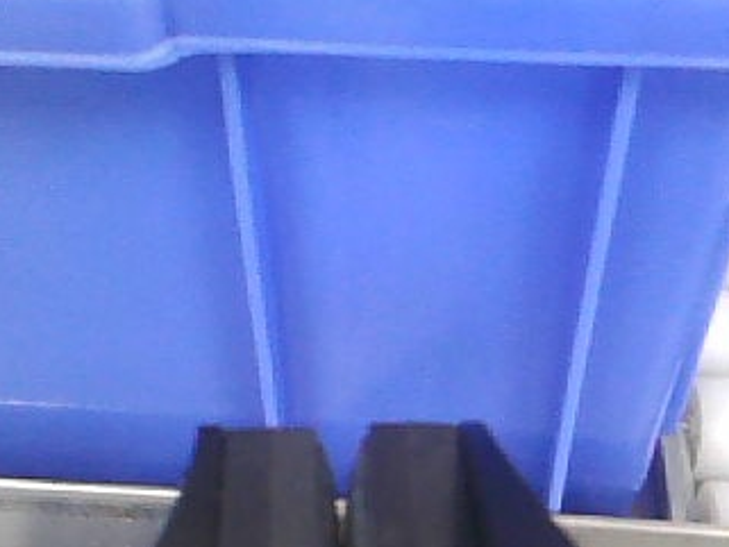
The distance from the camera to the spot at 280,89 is 198 millimetres.
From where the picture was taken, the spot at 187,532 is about 95 millimetres away.
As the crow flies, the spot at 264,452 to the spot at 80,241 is 134 millimetres.
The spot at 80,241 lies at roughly 227 millimetres from the camera.
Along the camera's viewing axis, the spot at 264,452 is 105 millimetres out.
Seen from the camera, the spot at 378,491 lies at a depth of 100 millimetres.
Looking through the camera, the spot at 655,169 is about 208 millimetres away.
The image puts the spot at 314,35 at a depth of 174 millimetres.
